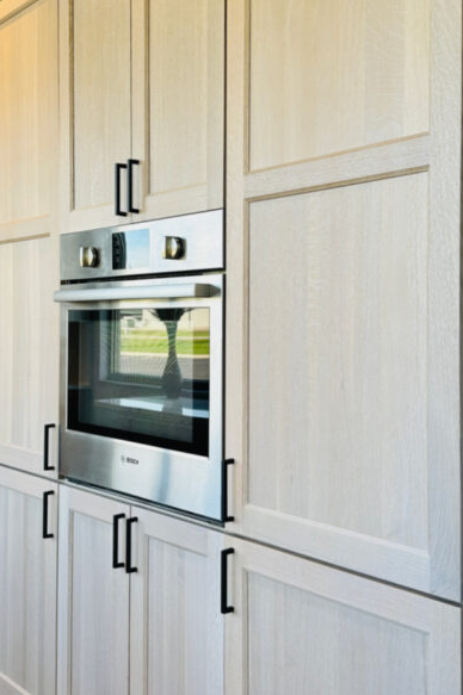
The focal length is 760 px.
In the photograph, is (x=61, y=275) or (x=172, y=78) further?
(x=61, y=275)

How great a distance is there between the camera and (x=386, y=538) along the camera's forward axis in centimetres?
128

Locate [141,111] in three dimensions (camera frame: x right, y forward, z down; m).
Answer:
(-0.21, 1.76, -0.55)

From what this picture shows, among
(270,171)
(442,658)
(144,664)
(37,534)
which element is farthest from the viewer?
(37,534)

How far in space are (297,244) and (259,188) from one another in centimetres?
15

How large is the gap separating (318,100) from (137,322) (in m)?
0.71

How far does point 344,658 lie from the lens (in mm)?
1356

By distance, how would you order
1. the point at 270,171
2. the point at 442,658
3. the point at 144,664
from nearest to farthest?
the point at 442,658 < the point at 270,171 < the point at 144,664

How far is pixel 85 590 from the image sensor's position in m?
1.99

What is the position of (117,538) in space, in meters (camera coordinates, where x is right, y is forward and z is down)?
(-0.27, 1.85, 0.46)

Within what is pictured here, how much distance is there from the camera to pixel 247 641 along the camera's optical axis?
5.05 ft

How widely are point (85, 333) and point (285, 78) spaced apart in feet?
2.94

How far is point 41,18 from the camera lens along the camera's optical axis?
2.09m

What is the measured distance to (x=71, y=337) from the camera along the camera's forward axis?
204 cm

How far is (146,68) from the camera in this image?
5.73 ft

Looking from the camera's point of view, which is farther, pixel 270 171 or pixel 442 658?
pixel 270 171

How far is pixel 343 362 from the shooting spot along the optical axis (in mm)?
1335

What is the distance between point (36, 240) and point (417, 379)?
1.32m

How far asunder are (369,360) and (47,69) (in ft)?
4.40

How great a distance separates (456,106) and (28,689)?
1.97m

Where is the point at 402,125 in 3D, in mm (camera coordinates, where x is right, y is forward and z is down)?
(278, 1231, -361)

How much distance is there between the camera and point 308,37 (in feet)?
4.52
